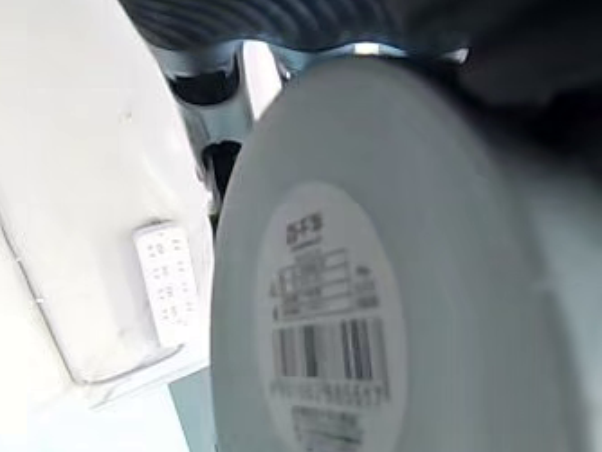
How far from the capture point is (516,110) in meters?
0.06

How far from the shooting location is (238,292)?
105 mm

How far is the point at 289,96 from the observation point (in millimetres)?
90

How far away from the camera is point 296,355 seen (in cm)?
9.1

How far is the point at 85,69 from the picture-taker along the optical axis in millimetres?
694

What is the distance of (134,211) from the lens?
830mm

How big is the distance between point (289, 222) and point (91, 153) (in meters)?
0.72

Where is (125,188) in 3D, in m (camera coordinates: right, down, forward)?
(-0.239, -0.055, 0.802)

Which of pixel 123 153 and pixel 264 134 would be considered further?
pixel 123 153

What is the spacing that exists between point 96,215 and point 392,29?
789 mm

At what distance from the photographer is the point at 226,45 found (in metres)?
0.10

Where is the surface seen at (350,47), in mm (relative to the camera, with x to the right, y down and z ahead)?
(8, -28, 84)

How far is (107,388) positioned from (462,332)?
0.99 metres

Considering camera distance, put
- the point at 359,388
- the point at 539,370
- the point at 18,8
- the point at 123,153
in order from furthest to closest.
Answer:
the point at 123,153 → the point at 18,8 → the point at 359,388 → the point at 539,370

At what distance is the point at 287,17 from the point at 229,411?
73mm

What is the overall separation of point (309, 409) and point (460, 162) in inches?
1.91

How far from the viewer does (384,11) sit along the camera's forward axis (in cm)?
7.0

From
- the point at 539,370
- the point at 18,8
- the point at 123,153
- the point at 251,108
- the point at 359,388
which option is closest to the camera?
the point at 539,370

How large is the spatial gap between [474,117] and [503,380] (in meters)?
0.03

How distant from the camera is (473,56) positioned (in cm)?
6.0

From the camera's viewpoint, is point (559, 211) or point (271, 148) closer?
point (559, 211)

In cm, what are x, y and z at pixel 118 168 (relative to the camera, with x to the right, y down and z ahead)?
(-24.3, -8.0, 78.2)

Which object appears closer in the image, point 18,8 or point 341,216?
point 341,216
